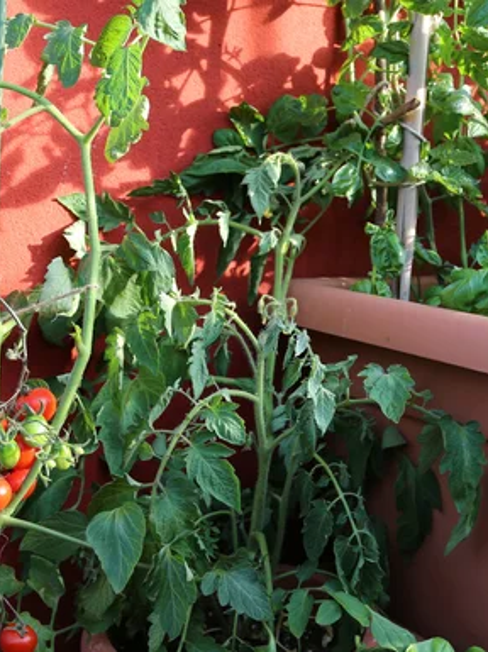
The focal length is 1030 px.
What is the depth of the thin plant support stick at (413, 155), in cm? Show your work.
Edge pixels: (422, 14), (400, 300)
True span ≈ 38.8 cm
Span in the image = sqrt((422 - 400)^2 + (300 - 14)^2) = 287 px
Distance from the camera = focal length * true span / span in the image = 1030 * 38.8 / 287 = 139.2 cm
